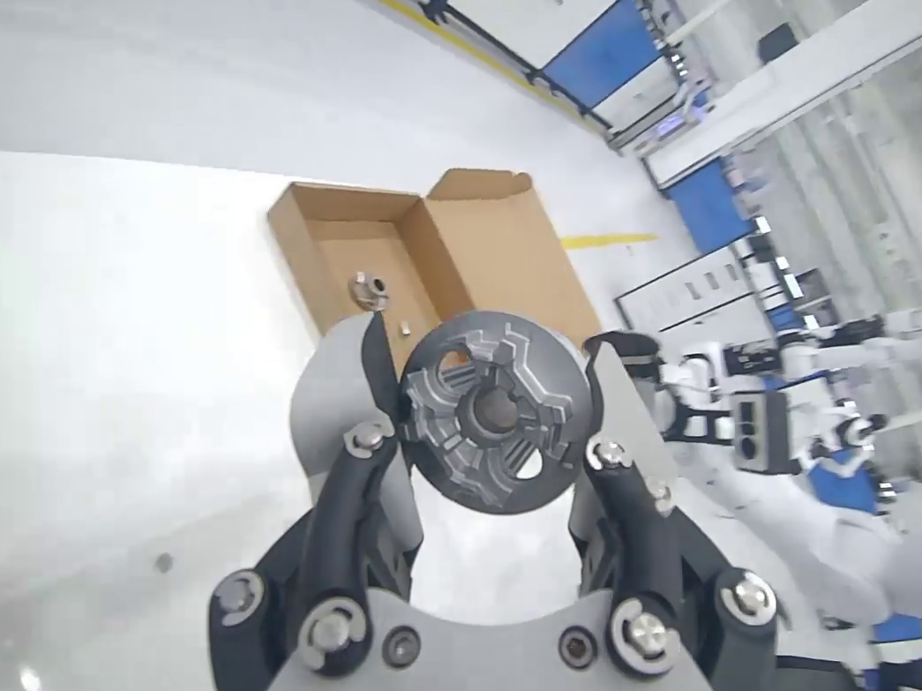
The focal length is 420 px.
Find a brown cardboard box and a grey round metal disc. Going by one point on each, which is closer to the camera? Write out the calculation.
Brown cardboard box: pixel (478, 242), depth ≈ 66.8 cm
Grey round metal disc: pixel (498, 426), depth ≈ 11.9 cm
Comparison: 11.9 < 66.8
Closer: grey round metal disc
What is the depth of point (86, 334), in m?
0.323
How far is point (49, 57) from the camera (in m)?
0.885
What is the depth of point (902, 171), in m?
3.464
